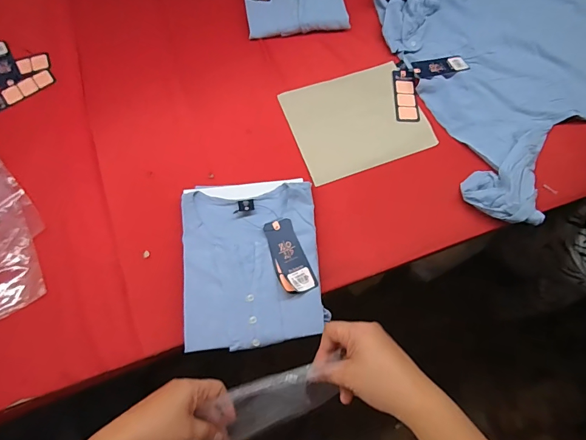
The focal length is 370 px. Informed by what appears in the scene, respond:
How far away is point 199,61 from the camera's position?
0.74 m

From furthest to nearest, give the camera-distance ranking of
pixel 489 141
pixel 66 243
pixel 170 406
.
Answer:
pixel 489 141 → pixel 66 243 → pixel 170 406

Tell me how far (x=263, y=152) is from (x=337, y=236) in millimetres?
208

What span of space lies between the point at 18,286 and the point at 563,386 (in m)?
1.61

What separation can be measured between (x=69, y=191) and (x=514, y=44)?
3.050 feet

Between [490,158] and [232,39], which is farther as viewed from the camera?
[232,39]

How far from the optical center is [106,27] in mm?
765

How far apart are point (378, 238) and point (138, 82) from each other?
55.3cm

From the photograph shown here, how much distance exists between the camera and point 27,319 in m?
0.58

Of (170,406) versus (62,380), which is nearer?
(170,406)

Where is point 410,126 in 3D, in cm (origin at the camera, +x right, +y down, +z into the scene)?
(22.5, -18.0, 70.1)

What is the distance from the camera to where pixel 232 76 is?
0.74 meters

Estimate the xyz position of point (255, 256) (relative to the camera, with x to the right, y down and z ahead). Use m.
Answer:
(-0.058, 0.056, 0.594)

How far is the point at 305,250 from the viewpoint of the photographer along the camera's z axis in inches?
23.65

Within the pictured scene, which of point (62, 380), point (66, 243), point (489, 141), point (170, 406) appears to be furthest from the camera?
point (489, 141)

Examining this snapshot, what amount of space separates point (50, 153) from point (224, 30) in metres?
0.41

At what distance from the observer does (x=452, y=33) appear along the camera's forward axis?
76.7 cm

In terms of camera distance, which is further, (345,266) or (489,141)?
(489,141)

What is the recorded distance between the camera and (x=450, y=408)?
386 mm

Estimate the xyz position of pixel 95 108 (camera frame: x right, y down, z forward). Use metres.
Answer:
(-0.381, -0.217, 0.711)

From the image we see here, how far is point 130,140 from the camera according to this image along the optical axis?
68.9 centimetres

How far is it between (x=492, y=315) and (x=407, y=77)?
3.065 feet

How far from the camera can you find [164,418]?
1.466ft
